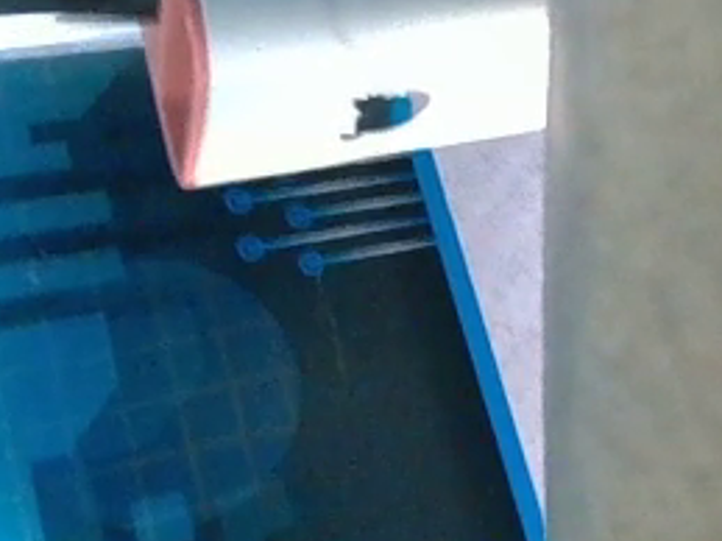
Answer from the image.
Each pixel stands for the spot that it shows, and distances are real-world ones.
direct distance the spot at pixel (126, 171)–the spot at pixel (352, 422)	23.4 centimeters
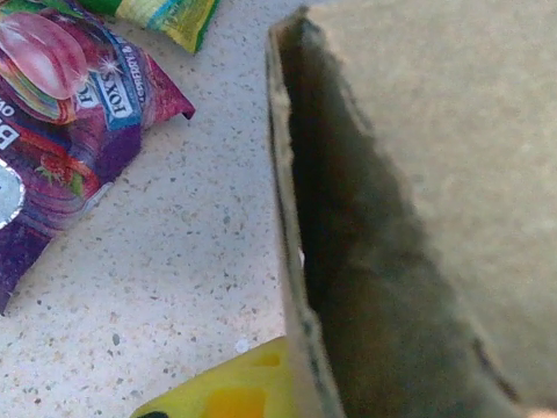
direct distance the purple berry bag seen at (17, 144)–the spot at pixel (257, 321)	14.7 centimeters
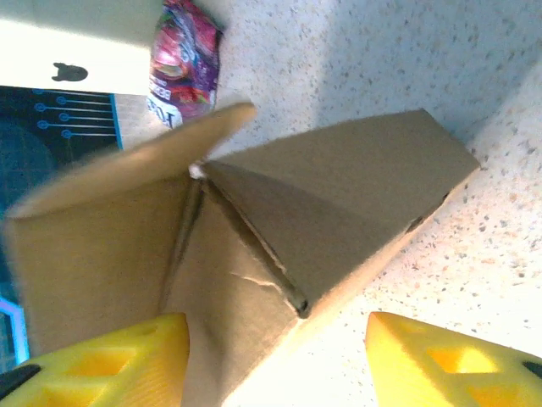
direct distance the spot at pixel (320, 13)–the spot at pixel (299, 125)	8.0 centimeters
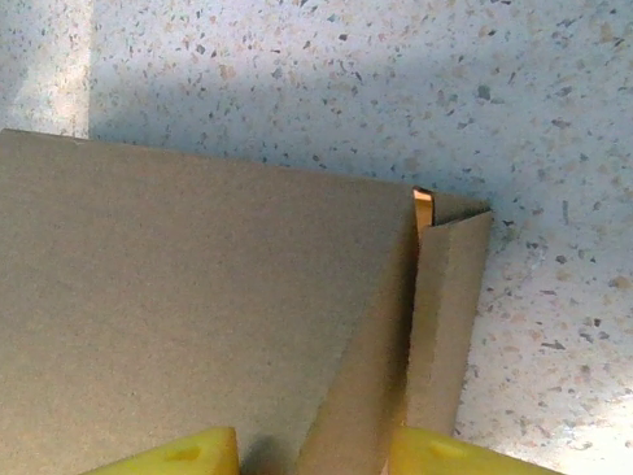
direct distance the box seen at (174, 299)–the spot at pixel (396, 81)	8.8 centimeters
